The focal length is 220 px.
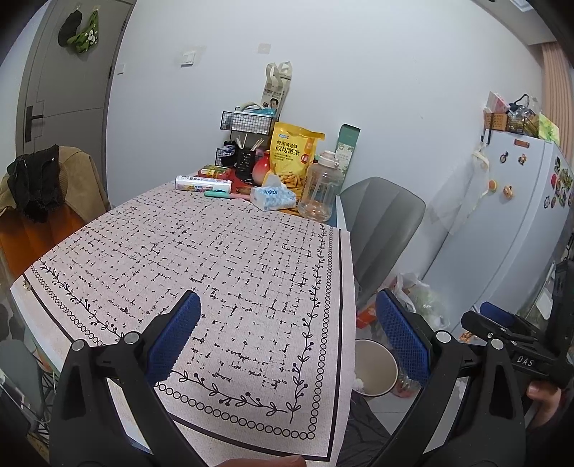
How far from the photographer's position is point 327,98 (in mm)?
952

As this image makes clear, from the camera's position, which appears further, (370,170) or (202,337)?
(370,170)

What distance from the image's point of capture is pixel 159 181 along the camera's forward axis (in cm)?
134.3

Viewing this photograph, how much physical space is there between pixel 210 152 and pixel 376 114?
37.05 inches

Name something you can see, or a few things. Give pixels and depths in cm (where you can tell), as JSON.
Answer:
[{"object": "yellow snack bag", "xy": [294, 158], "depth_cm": 83.3}, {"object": "clear water jug", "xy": [320, 187]}, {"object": "tissue pack", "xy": [273, 197], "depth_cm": 70.1}, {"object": "patterned tablecloth", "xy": [222, 259], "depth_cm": 45.3}]

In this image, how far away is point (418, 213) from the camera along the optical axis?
75.5 centimetres

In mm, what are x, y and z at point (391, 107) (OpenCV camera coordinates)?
(532, -619, 899)

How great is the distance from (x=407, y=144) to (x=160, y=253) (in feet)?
3.79

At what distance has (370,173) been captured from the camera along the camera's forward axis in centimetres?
107.0

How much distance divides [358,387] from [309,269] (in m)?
0.66

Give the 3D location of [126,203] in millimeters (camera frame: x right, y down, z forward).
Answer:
(-492, -80, 547)

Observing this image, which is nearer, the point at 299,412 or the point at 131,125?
the point at 299,412

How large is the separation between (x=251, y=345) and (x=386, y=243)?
28.93 inches

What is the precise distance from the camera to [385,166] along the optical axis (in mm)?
1037

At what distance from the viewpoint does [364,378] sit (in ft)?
2.40

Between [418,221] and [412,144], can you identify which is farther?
[412,144]

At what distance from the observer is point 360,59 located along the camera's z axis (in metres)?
0.82

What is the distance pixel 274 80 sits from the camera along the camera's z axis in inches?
33.54
